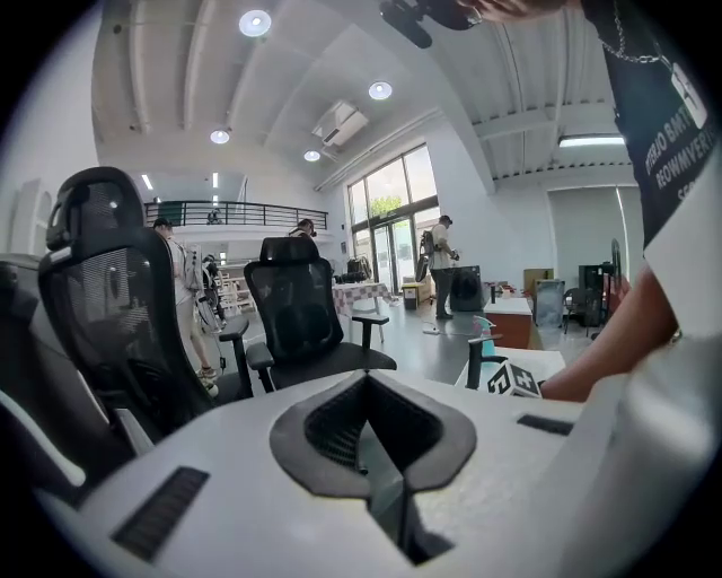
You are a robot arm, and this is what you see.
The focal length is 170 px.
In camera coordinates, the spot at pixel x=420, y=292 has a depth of 375 cm.
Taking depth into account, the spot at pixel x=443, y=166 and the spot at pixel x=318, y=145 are 443 cm apart.
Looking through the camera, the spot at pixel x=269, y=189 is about 512 cm away.
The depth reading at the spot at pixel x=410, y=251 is 481 cm.
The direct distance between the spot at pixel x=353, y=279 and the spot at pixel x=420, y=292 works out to 196 cm.
